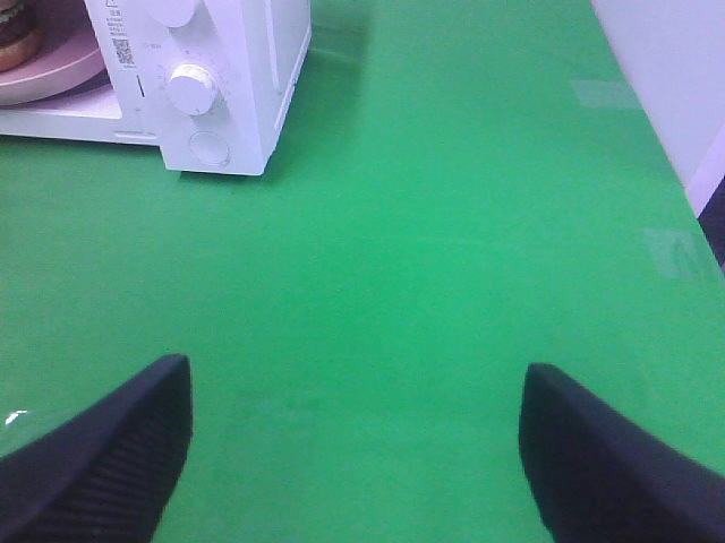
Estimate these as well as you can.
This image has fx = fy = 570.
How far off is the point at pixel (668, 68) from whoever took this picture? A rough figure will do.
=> 60 cm.
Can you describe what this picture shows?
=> A white box-like object with round knobs stands on a green surface beside part of a pinkish round plate holding something brown, with two dark gripper fingers at the bottom of the view.
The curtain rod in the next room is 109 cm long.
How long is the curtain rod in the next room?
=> 109 cm
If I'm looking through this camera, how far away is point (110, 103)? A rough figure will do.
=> 51 cm.
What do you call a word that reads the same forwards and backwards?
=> A palindrome
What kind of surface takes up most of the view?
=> It is a plain, flat green surface.
